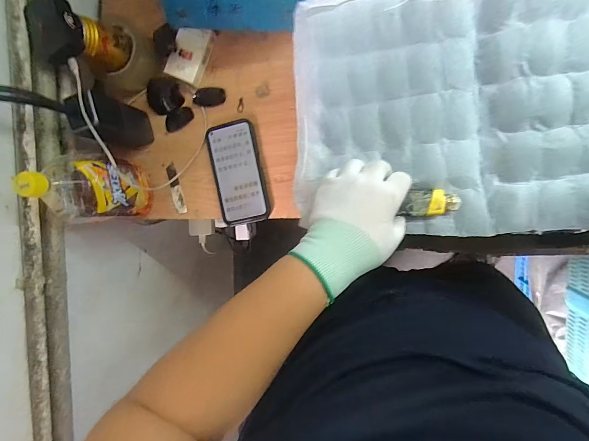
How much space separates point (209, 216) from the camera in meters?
0.58

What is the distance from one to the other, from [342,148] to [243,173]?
19.1 centimetres

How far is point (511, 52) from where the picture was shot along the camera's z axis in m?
0.36

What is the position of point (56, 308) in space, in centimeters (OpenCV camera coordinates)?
(-34.8, 12.8, 48.0)

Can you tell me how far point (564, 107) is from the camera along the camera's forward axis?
0.36 meters

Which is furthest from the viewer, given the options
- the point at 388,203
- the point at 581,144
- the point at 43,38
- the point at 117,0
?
the point at 117,0

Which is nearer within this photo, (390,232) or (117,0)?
(390,232)

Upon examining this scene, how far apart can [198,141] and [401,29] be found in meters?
0.35

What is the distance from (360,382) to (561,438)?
12.8 cm

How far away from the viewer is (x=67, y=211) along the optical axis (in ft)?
1.58

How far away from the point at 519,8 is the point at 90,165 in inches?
21.76

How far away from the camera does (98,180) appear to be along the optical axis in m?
0.45

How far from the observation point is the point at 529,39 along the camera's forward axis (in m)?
0.36

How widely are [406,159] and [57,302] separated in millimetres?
526

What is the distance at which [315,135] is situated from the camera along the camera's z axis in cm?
40.7

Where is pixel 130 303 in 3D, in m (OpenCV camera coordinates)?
(-0.339, 0.171, 0.681)

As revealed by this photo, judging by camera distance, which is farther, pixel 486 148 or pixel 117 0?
pixel 117 0

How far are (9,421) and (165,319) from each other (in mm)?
351

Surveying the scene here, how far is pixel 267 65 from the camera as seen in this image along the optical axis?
53.5cm

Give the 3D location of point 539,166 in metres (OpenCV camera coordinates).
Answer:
(0.276, -0.060, 0.369)

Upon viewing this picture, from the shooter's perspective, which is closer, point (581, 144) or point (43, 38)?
point (581, 144)

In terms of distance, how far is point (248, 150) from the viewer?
1.735ft

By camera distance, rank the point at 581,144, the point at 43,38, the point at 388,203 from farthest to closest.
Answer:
the point at 43,38 > the point at 581,144 > the point at 388,203
